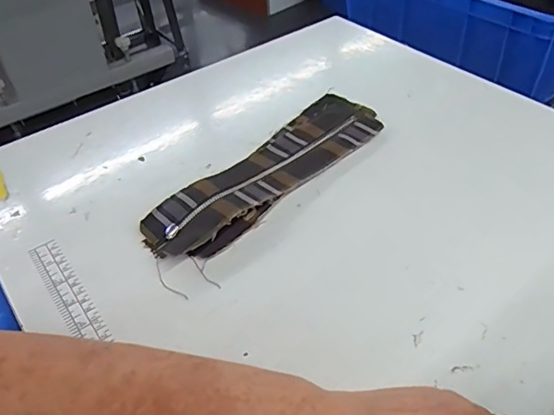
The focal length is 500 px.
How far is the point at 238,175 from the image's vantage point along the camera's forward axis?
0.463m

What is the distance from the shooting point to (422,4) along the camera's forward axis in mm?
1018

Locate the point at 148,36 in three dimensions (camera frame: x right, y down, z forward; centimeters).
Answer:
(-57.8, -77.1, 226.3)

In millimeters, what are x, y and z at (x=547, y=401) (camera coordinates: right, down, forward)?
(163, 116, 302)

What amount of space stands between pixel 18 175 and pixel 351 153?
0.328 metres

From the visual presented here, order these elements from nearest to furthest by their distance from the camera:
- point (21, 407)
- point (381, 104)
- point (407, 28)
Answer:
point (21, 407)
point (381, 104)
point (407, 28)

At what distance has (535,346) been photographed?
330 mm

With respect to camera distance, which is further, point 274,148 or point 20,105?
point 20,105

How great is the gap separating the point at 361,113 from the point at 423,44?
2.075 ft

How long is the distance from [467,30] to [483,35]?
35 millimetres

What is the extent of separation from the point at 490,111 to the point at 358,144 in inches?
6.60

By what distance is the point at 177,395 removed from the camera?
242mm

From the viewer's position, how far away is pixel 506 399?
305 mm

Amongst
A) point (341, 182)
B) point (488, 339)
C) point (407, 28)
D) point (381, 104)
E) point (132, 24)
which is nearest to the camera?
point (488, 339)

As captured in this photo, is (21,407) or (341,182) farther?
(341,182)

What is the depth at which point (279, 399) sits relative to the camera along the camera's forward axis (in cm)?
25.0

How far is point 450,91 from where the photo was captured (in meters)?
0.562

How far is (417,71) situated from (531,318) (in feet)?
1.066

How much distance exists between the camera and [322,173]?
470mm

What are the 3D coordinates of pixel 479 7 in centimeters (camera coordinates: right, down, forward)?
(37.3, -36.9, 92.9)

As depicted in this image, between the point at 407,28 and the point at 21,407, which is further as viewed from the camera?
the point at 407,28

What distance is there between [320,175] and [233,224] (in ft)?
0.356

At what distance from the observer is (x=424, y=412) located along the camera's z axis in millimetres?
246
